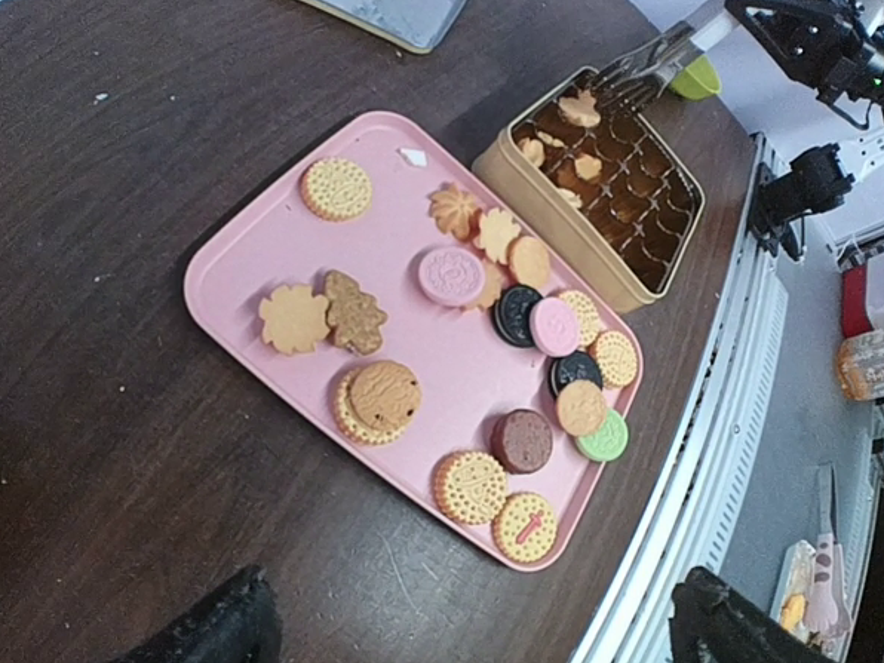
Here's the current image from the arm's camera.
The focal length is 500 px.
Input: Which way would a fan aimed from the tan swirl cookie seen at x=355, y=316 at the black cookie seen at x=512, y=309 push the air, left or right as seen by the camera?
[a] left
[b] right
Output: b
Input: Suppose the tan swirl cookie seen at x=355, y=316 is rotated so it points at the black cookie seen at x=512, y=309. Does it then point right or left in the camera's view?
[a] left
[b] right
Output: b
